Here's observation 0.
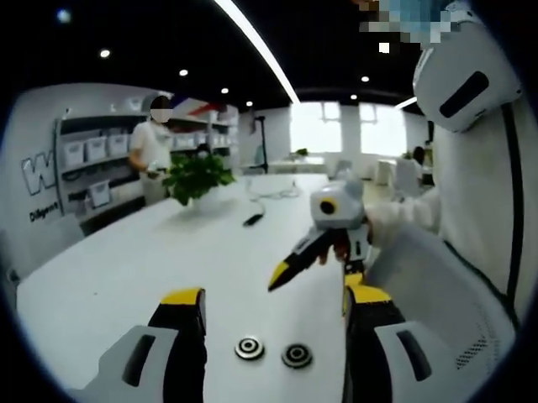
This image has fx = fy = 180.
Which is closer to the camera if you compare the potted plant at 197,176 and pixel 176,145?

the potted plant at 197,176

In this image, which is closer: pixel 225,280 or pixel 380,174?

pixel 225,280

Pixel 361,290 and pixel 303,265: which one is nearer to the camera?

pixel 361,290

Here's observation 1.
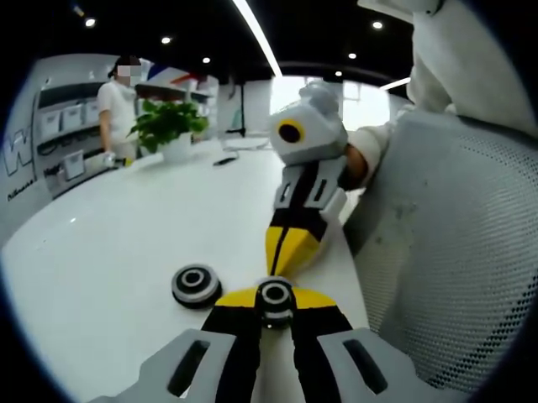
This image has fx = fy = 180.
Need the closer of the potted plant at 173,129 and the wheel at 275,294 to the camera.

the wheel

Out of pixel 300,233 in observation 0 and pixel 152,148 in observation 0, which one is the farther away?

pixel 152,148 in observation 0

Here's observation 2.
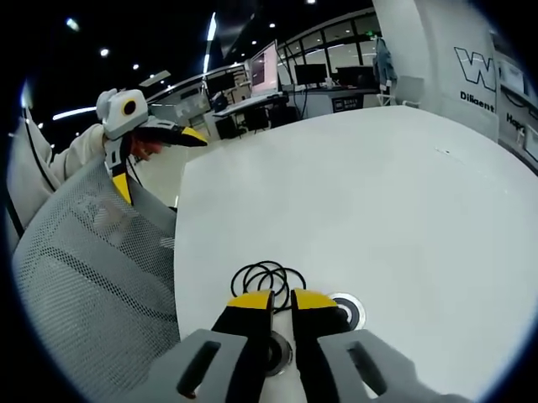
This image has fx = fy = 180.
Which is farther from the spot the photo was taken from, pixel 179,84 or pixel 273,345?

pixel 179,84

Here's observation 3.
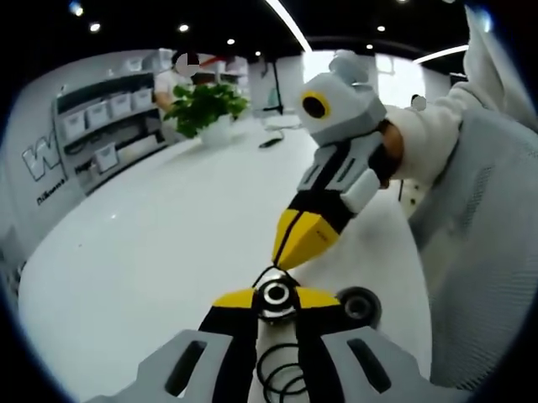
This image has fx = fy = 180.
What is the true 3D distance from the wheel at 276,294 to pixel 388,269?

11.5 centimeters

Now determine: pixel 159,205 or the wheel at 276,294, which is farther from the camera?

pixel 159,205

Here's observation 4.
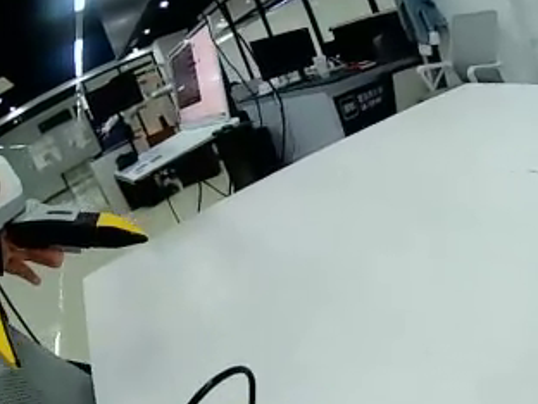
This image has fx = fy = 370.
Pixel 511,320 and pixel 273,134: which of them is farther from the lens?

pixel 273,134

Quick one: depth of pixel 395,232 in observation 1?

16.4 centimeters

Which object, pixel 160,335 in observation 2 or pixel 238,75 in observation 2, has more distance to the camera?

pixel 238,75 in observation 2

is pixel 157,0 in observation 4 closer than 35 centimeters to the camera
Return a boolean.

false

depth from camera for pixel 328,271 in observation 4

35.8 centimeters

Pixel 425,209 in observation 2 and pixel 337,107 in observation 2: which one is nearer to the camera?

pixel 425,209 in observation 2

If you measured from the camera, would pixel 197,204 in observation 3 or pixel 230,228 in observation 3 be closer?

pixel 230,228 in observation 3

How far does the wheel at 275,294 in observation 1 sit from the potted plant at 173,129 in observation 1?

71.8 centimeters

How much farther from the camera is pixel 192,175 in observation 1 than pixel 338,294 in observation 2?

36.4 centimeters

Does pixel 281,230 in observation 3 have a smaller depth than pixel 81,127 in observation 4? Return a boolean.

true

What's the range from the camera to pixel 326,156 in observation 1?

17.3 centimeters

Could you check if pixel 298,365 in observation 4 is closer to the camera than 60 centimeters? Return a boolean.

true

